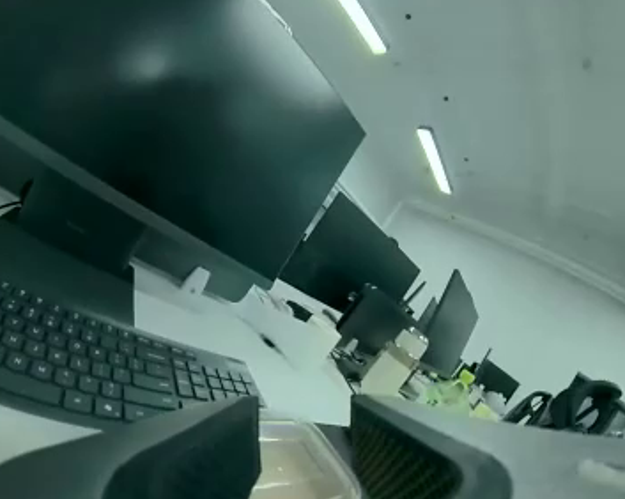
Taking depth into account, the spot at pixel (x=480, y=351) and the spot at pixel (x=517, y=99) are 279.4 cm apart.
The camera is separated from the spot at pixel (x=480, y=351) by 287.7 cm.
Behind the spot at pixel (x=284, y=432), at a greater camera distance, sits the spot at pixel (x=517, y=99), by 173.9 cm.
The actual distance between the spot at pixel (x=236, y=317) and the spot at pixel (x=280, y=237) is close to 25.0 cm.
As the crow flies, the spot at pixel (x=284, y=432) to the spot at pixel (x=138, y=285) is 30.4 cm.
